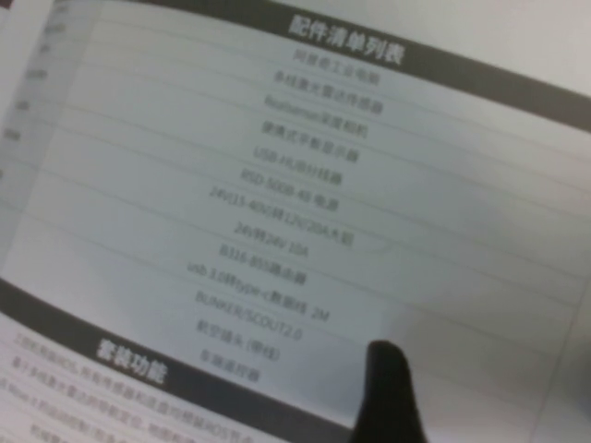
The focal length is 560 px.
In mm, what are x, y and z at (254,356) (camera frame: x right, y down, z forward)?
(-10, 31, 141)

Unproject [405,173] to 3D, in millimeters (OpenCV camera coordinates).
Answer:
(28, -15, 140)

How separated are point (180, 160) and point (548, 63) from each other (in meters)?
0.096

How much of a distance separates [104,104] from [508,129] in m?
0.108

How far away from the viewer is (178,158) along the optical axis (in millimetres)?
151

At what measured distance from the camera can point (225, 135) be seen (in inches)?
5.88

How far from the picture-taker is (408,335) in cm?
13.6

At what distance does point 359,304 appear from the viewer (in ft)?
0.454

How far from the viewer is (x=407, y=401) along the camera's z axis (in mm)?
92

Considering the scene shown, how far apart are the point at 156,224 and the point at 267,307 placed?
38 mm

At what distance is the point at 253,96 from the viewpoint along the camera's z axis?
149 mm

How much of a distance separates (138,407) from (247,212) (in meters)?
0.058

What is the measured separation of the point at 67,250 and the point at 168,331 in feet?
0.121

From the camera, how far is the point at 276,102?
14.8 centimetres

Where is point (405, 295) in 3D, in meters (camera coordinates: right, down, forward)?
(0.027, 0.015, 0.137)

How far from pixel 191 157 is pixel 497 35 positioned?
0.084 m

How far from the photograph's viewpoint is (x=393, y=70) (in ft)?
0.472

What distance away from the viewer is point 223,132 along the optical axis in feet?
0.491
